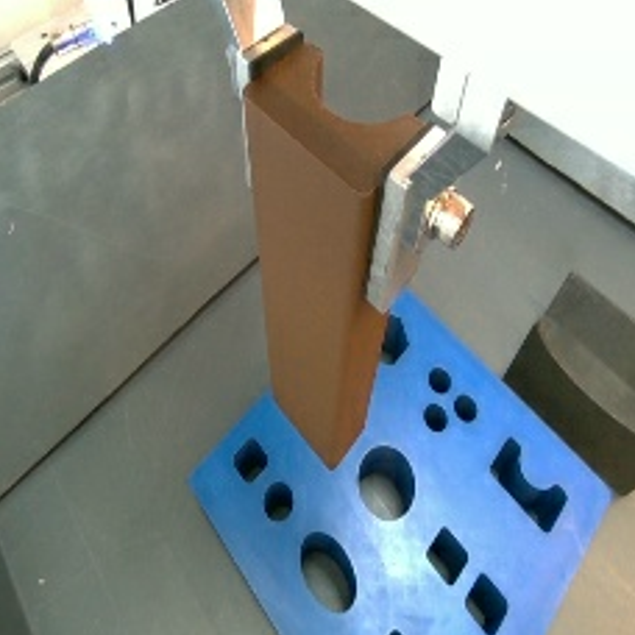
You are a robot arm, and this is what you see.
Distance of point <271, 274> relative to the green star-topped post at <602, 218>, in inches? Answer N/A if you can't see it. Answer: N/A
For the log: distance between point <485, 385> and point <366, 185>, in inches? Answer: 11.6 inches
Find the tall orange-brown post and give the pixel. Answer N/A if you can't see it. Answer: <321, 257>
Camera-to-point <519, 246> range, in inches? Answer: 19.7 inches
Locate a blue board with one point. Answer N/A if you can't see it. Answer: <421, 497>
